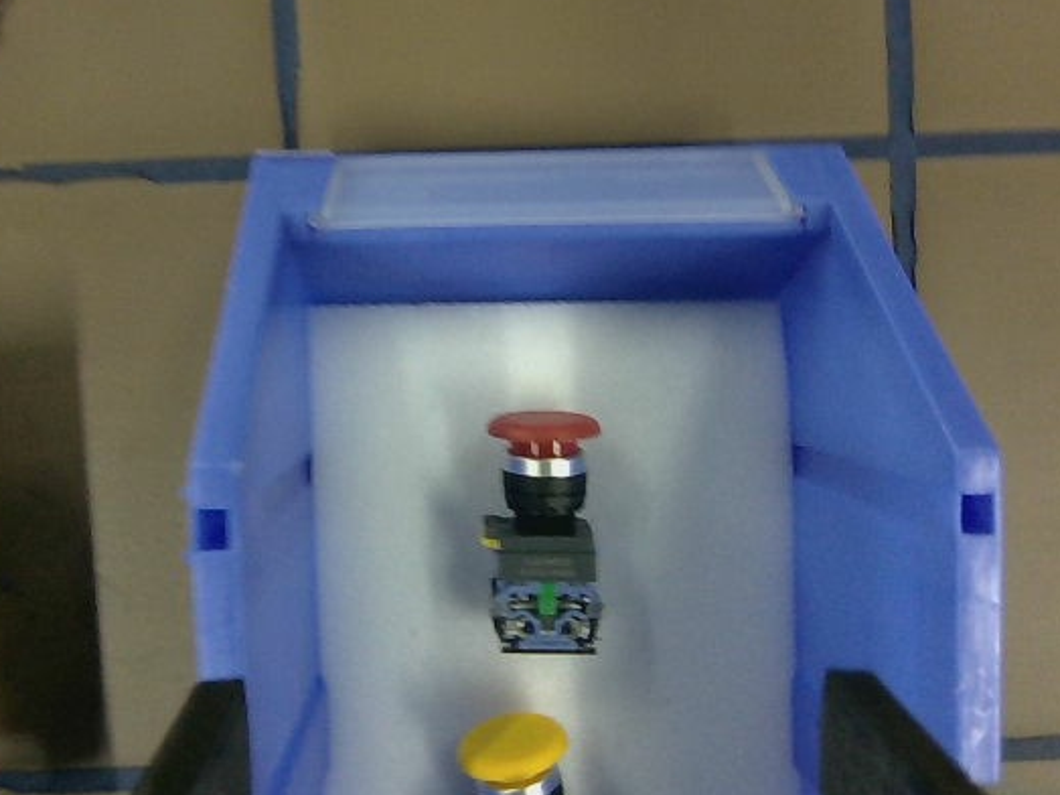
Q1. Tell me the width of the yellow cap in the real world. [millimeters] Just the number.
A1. 26

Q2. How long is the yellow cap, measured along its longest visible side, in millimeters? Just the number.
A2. 36

